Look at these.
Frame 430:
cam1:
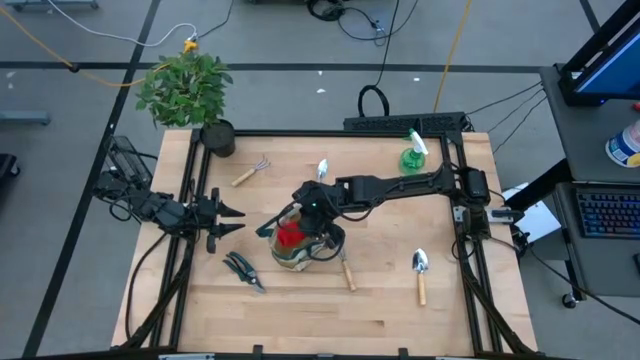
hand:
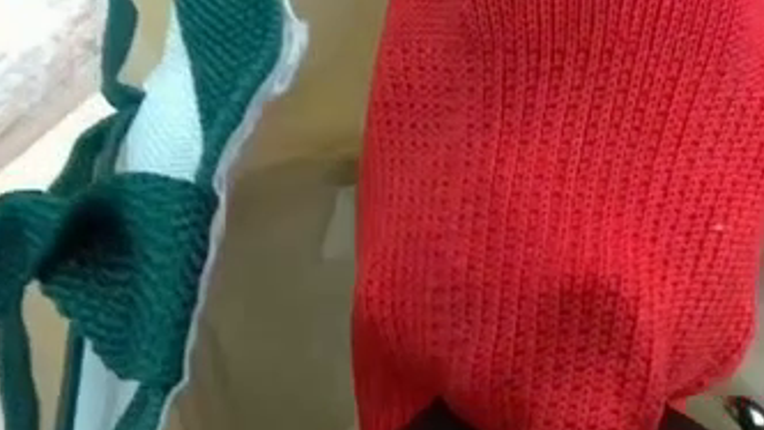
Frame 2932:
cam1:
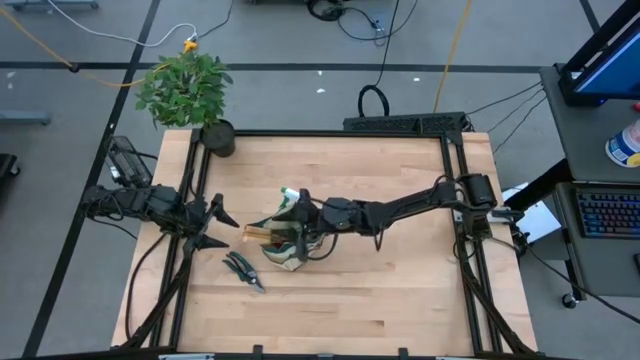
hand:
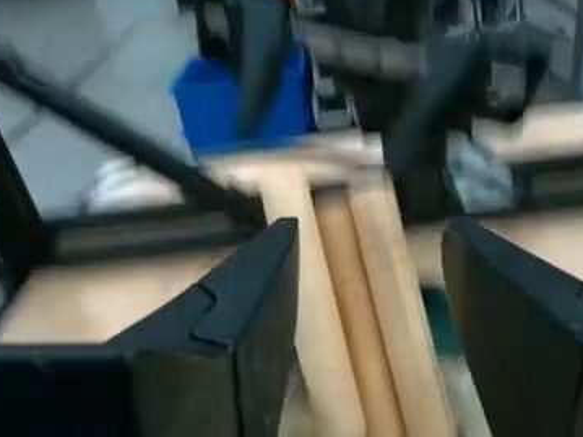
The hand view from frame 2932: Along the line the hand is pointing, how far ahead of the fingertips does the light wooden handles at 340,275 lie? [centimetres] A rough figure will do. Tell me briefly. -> Around 6 cm to go.
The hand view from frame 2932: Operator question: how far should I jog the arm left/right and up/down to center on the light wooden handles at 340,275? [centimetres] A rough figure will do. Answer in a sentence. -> Jog 0 cm left and 5 cm down.
